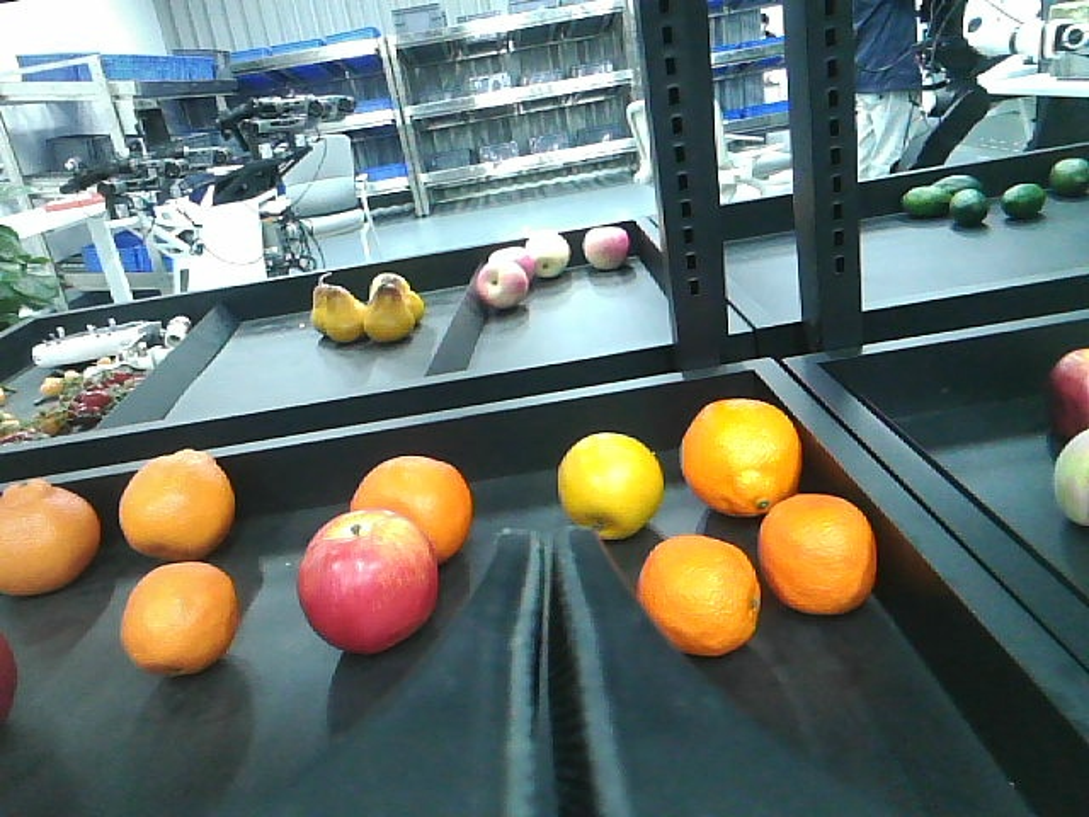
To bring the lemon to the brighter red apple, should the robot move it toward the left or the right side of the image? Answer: left
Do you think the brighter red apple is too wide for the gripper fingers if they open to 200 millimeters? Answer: Nope
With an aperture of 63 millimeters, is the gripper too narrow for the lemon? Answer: Yep
